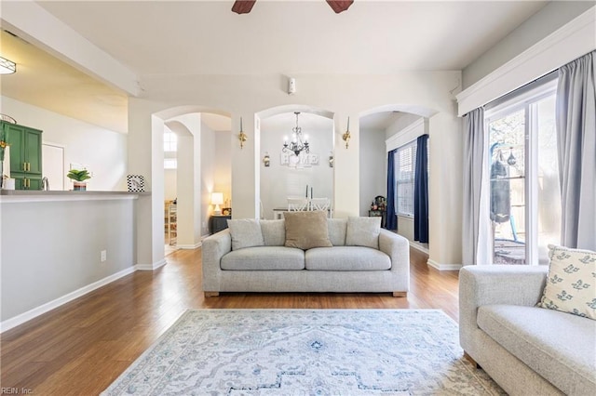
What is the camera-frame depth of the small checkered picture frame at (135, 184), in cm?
397.1
